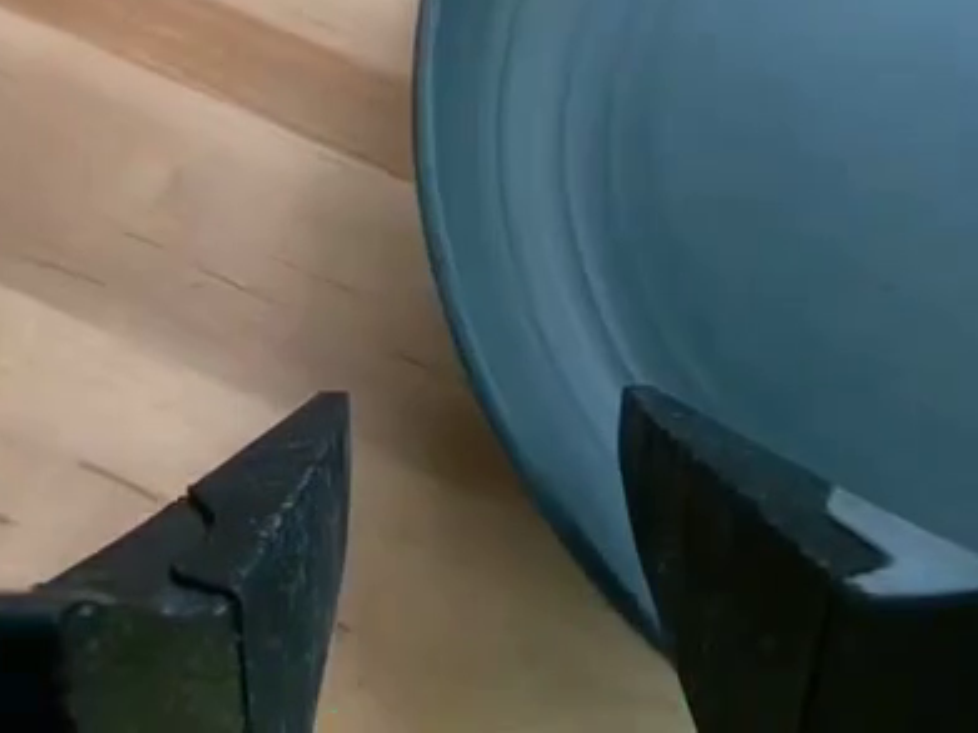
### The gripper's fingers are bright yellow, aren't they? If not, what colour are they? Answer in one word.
Black

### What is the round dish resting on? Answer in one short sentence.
The dish is resting on a light wooden surface.

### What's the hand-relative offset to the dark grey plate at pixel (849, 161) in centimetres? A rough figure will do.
6 to the right, 3 up and 4 forward

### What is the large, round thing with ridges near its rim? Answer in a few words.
A blue plate

